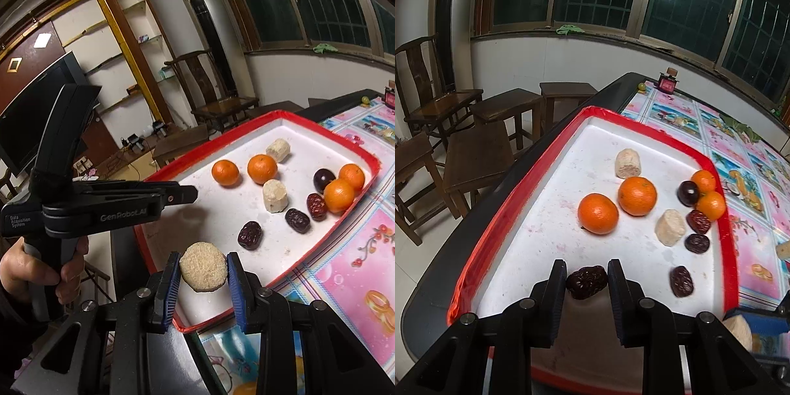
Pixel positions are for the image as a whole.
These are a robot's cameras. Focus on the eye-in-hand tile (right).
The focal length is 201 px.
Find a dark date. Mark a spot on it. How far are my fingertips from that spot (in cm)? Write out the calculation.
Where the fingertips would meet: at (586, 265), depth ≈ 13.1 cm
Dark date: at (586, 282), depth ≈ 11.6 cm
Ahead = object depth - fingertip depth = 11.6 - 13.1 = -1.5 cm
Right of the fingertips ≈ 0.0 cm
Down from the fingertips ≈ 0.7 cm
Straight-line distance = √(ahead² + right² + down²) = √((-1.5)² + 0.0² + 0.7²) = 1.7 cm
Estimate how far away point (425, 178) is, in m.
1.12
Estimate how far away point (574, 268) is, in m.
0.15
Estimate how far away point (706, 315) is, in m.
0.07
